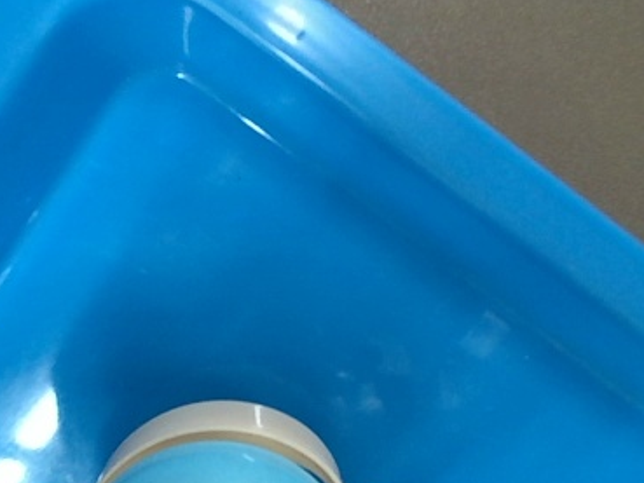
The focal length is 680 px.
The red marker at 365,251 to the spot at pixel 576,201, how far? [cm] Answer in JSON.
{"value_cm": null}
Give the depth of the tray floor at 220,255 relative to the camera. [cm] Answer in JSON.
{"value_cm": 15.7}
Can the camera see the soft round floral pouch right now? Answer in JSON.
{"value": false}
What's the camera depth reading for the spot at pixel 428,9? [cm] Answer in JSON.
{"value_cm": 15.8}
